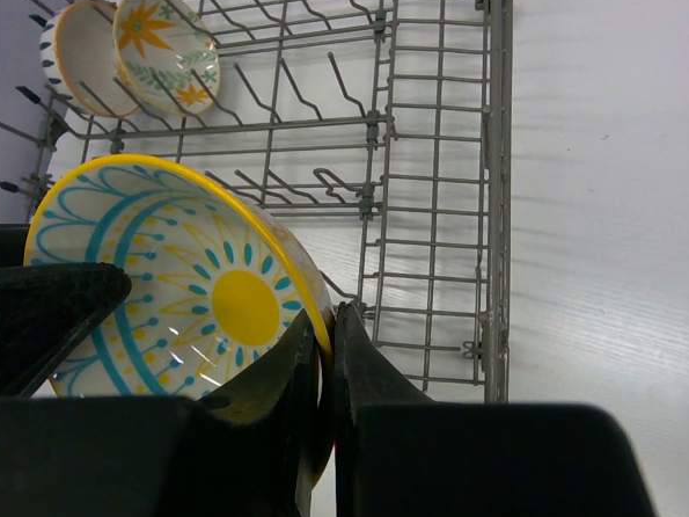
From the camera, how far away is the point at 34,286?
0.132 m

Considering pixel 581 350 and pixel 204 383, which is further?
pixel 581 350

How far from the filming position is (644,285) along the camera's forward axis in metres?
0.377

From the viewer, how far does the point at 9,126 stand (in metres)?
0.461

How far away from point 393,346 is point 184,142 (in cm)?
31.4

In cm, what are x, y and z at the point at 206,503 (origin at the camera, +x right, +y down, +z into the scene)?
(-1.1, 2.0, 3.7)

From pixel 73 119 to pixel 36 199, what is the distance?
0.371 ft

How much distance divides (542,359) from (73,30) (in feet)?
1.745

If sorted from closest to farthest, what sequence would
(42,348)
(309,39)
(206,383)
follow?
(42,348) < (206,383) < (309,39)

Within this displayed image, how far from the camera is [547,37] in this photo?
0.434 m

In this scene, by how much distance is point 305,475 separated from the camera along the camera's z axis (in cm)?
8.2

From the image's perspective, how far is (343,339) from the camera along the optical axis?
109mm

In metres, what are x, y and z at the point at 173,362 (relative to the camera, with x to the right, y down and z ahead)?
(-0.071, 0.043, 0.189)

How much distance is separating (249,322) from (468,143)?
1.017ft

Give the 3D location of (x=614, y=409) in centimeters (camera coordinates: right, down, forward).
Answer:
(22.0, 12.3, 36.9)

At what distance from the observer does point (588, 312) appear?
386 mm

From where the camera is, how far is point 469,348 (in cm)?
38.2

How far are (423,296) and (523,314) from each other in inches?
3.56

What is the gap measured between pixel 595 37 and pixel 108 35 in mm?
487

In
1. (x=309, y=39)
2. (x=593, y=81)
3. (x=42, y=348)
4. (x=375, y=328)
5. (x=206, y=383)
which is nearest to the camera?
(x=42, y=348)

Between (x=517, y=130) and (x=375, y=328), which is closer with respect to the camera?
(x=375, y=328)

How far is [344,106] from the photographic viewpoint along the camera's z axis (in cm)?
45.5

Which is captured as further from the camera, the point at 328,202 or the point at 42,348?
the point at 328,202
